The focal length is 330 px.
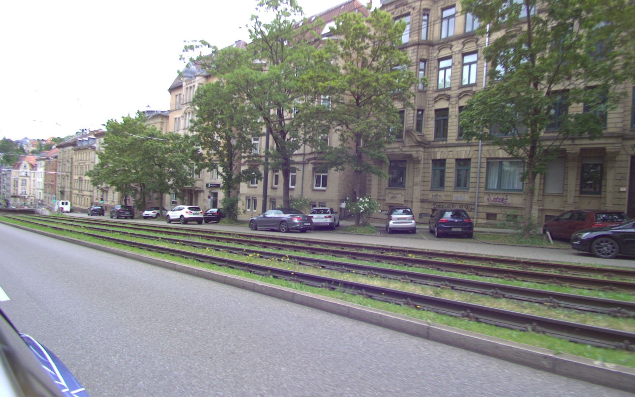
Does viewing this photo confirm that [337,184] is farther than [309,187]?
No

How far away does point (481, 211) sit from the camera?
20.8 metres

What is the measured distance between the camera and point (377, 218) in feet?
83.0

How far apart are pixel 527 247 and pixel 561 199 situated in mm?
7635

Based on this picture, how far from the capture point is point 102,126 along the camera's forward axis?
133ft

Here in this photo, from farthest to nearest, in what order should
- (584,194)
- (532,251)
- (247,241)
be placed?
(584,194), (247,241), (532,251)

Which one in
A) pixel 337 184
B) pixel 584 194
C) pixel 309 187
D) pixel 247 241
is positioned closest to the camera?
pixel 247 241

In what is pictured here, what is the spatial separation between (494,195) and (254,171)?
63.5ft

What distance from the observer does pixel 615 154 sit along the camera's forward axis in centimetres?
1630

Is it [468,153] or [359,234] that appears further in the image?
[468,153]

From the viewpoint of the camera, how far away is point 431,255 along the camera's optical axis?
9078mm

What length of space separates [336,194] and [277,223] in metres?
10.3

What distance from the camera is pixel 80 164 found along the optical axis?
79.7 m

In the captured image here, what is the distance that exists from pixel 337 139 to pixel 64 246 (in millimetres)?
20882

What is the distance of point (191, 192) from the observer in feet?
145

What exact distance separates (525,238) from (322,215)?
36.1ft

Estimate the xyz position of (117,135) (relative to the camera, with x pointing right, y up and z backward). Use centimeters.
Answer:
(-2506, 770, -4230)

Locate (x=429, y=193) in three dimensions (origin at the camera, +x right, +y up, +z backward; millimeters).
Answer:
(8178, 300, -23012)

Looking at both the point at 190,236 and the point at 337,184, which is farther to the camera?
the point at 337,184

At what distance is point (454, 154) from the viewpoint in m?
21.9

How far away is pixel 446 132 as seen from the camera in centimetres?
2568

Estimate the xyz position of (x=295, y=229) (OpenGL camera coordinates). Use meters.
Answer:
(-0.92, -1.71, -18.24)

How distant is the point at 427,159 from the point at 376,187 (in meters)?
4.31
